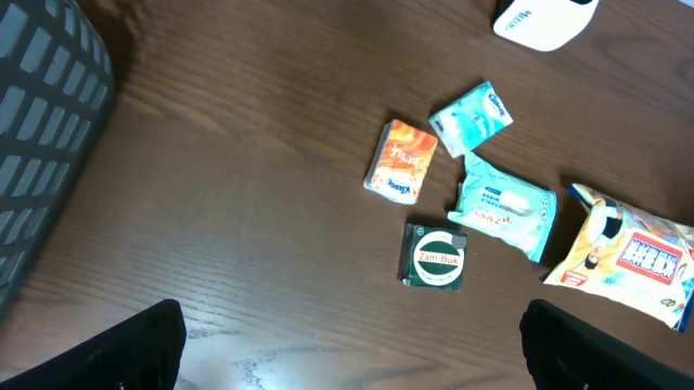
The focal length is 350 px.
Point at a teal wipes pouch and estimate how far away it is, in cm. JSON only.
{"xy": [506, 207], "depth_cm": 37.0}
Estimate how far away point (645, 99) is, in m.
0.459
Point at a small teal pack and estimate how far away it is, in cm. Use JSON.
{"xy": [468, 122], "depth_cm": 36.7}
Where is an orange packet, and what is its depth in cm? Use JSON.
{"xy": [406, 147], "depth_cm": 35.1}
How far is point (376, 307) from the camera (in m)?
0.371
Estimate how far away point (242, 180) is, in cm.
34.4
